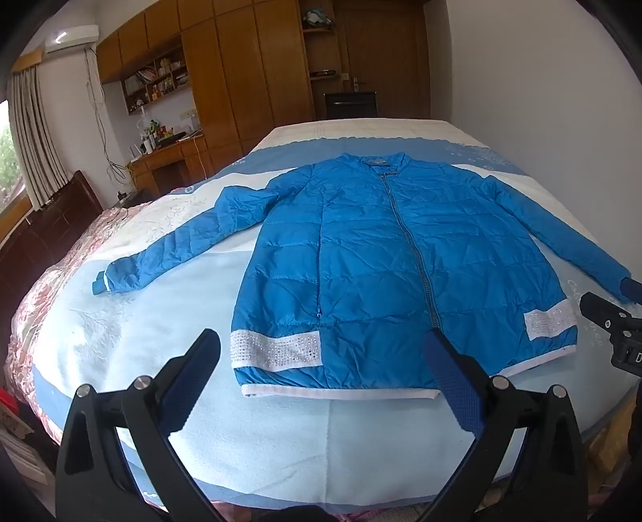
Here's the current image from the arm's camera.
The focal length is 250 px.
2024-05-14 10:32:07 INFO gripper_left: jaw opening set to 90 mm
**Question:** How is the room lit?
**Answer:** Soft daylight from the left

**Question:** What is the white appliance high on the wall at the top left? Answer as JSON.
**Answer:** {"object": "air conditioner"}

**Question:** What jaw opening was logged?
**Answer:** The logged jaw opening was 90 mm.

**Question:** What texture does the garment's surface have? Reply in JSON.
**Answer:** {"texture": "quilted"}

**Question:** I'm wondering how far the bed at column 261, row 434 is from the blue quilted jacket at column 381, row 257. Measure in cm. No need to be exact.
**Answer:** Approx. 25 cm

